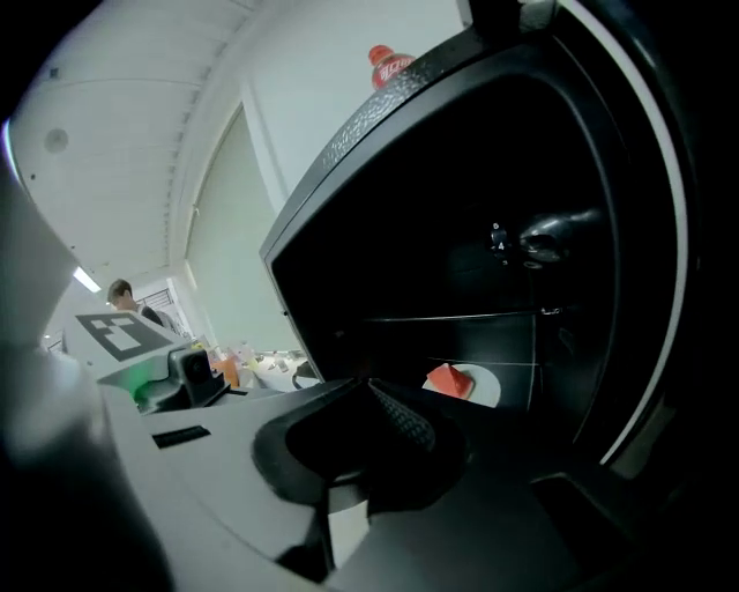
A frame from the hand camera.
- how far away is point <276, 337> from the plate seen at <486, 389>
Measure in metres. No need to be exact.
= 1.50
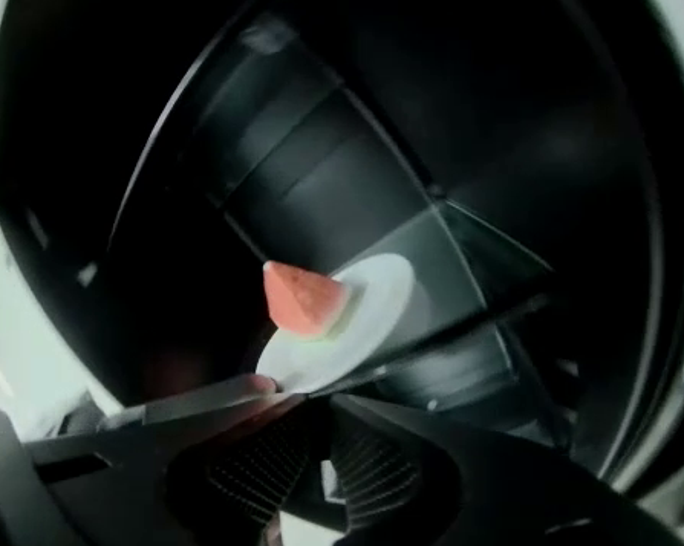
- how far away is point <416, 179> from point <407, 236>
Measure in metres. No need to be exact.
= 0.08
